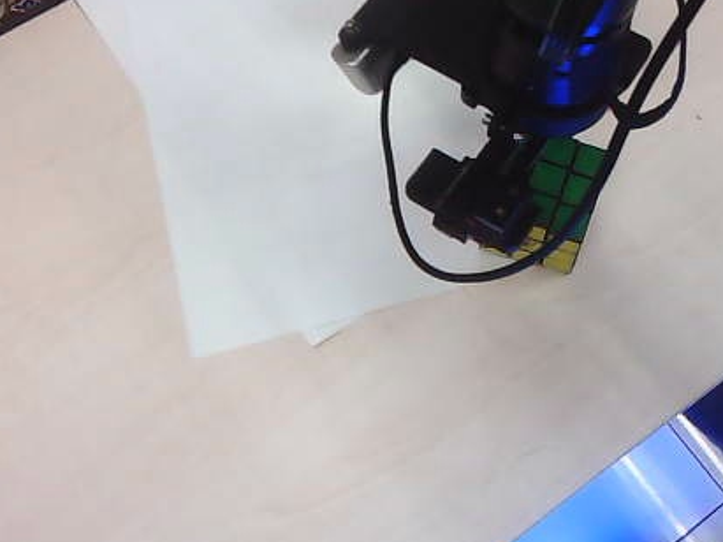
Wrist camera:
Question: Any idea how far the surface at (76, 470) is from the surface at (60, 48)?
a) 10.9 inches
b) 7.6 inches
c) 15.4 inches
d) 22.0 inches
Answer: a) 10.9 inches

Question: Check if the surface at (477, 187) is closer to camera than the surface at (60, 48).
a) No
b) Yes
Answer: b) Yes

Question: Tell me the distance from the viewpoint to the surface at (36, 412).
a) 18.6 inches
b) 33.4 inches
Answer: a) 18.6 inches

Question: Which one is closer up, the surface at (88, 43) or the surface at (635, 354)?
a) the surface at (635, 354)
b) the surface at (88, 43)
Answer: a) the surface at (635, 354)

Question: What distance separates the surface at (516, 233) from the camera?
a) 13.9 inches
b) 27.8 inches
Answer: a) 13.9 inches

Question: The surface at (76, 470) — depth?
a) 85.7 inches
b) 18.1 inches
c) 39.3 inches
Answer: b) 18.1 inches

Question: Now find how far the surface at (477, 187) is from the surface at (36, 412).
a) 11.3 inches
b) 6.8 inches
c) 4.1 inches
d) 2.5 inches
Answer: a) 11.3 inches

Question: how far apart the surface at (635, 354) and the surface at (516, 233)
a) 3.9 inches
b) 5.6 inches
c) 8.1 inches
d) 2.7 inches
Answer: b) 5.6 inches

